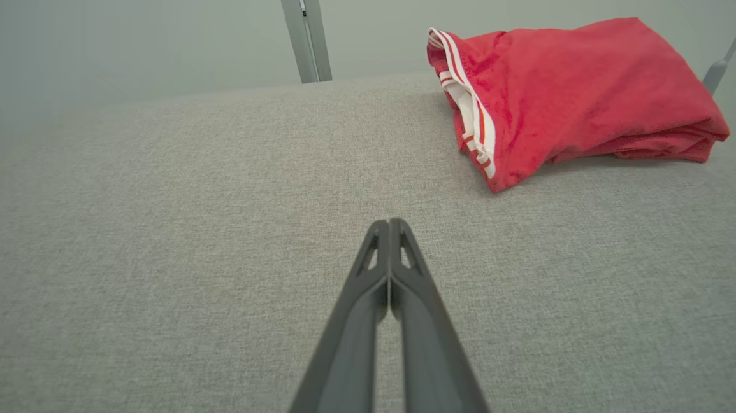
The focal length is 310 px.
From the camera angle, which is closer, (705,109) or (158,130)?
(705,109)

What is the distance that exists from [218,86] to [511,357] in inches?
32.18

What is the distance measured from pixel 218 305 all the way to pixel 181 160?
16.4cm

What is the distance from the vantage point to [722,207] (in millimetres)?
201

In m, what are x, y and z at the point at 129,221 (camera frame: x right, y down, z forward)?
(-0.176, 0.011, 0.231)

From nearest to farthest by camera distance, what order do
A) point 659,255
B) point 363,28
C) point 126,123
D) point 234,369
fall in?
point 234,369 < point 659,255 < point 126,123 < point 363,28

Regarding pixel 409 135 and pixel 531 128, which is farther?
pixel 409 135

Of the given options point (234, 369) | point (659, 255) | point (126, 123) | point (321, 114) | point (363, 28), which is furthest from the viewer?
point (363, 28)

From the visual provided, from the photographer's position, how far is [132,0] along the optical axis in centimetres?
62.3

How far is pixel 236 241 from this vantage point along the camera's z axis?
0.683 feet

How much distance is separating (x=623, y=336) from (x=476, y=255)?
0.263 ft

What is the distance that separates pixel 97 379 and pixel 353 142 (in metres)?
0.23

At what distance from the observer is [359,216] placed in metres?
0.21

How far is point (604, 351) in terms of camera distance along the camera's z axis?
0.14 m

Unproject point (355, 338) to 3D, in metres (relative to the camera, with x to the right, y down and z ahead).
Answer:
(-0.002, 0.027, 0.065)

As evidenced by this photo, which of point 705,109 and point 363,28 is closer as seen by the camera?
point 705,109

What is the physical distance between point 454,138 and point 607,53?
0.14 metres

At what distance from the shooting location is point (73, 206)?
254mm

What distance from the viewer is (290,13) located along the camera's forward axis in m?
0.65

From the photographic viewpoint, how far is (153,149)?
12.04 inches

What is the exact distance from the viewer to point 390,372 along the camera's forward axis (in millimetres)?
149

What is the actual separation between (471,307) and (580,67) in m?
0.21

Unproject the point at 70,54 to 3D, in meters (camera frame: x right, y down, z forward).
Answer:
(-0.673, -0.345, 0.689)
